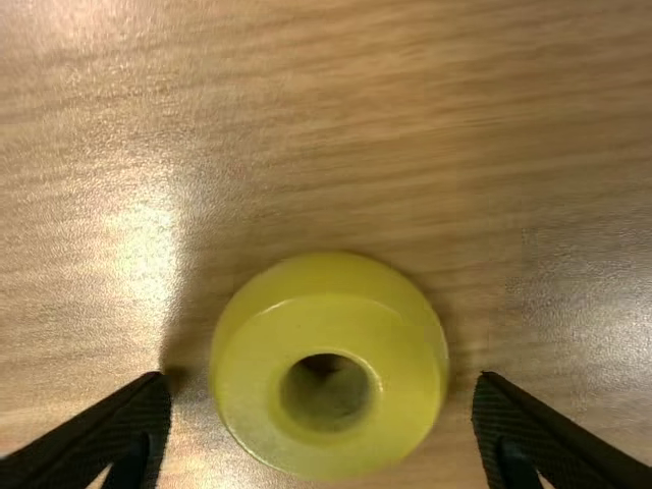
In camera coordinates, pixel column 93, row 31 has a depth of 7 cm.
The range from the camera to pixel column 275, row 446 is 8 cm.
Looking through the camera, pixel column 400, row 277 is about 8 cm away.
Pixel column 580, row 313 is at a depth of 9 cm.
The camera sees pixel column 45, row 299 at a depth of 9 cm.
